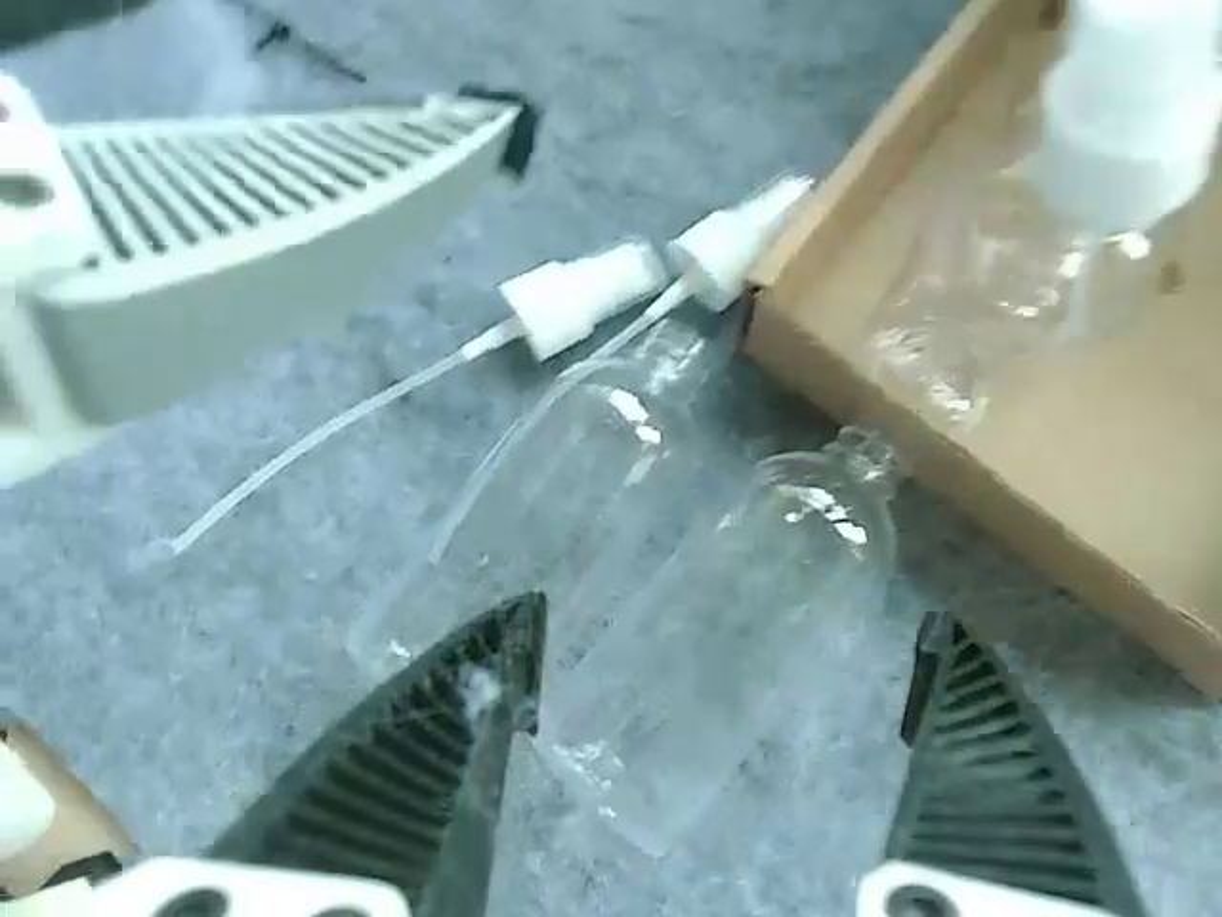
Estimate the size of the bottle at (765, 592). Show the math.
Physical size ~ 11.3 cm
Endpoints: (587, 801), (890, 447)
Apparent size = sqrt((890 - 587)**2 + (801 - 447)**2) = 466 px
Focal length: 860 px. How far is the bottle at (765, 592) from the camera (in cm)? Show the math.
Distance from the camera = focal length * physical size / apparent size = 860 * 11.3 / 466 = 20.9 cm
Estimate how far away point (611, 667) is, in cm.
21.7
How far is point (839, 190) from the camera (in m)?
0.202
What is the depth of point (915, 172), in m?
0.249
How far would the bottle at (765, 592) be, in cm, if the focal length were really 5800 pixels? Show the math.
Distance from the camera = focal length * physical size / apparent size = 5800 * 11.3 / 466 = 140.6 cm
